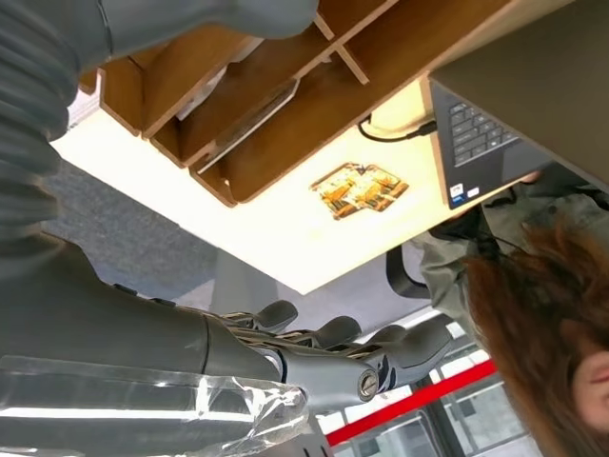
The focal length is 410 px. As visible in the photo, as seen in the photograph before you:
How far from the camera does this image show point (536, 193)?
2.437 feet

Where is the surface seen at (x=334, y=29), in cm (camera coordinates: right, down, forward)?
(1.4, -9.2, 18.9)

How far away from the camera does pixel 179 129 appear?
9.19 inches

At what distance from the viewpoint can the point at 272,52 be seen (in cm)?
21.0

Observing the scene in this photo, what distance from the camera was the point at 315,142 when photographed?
0.212m

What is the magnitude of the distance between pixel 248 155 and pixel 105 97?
0.076 meters

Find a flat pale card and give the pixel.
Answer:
(248, 125)

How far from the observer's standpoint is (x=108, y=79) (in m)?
0.213

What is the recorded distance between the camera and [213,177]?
240 millimetres

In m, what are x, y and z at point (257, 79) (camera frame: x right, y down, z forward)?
(-0.023, -0.075, 0.210)

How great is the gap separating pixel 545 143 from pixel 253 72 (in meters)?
0.155

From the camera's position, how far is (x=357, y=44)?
0.219 m

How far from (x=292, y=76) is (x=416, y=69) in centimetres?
5.8

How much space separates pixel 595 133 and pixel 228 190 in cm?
19.3

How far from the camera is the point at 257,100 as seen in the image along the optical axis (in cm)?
20.3
